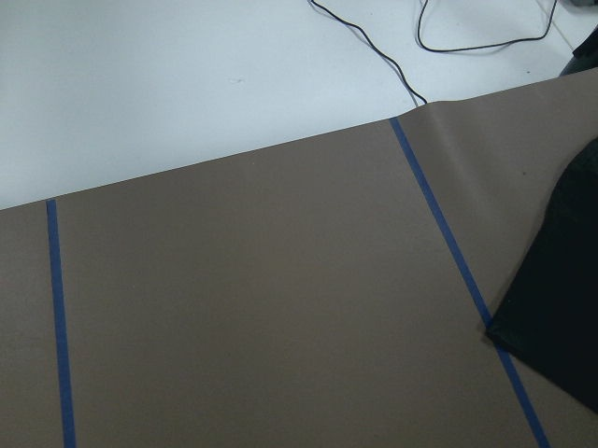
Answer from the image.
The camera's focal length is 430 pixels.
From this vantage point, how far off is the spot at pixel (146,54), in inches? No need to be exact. The spot at pixel (146,54) appears at a camera distance of 27 in.
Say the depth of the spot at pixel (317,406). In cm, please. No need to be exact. The camera sees the spot at pixel (317,406) at a depth of 40 cm.
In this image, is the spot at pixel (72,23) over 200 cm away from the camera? Nope.
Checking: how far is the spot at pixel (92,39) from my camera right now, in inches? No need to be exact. From the viewpoint of this photo, the spot at pixel (92,39) is 27 in away.
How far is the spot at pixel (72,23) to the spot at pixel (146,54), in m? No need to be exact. A string stretched from the spot at pixel (72,23) to the spot at pixel (146,54) would measure 0.14 m.
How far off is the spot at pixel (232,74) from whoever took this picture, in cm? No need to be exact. From the viewpoint of this photo, the spot at pixel (232,74) is 68 cm away.
